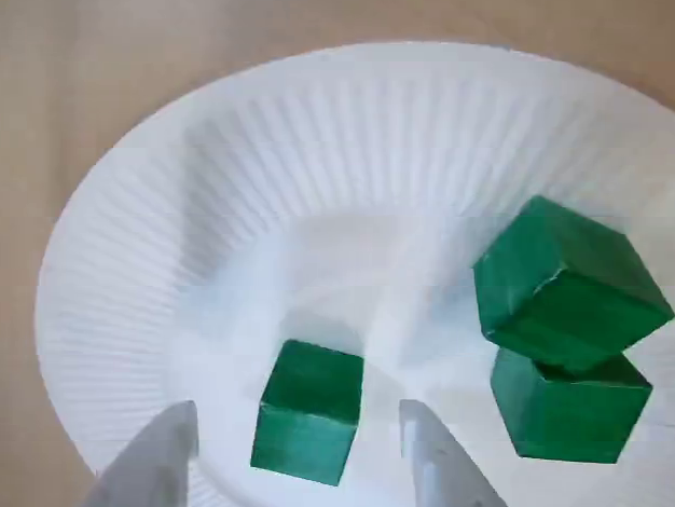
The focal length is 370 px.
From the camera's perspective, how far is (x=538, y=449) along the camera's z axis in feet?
0.285

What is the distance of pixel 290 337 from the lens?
4.19 inches

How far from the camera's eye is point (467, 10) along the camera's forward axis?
0.074 m

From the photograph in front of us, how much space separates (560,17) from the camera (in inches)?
2.94
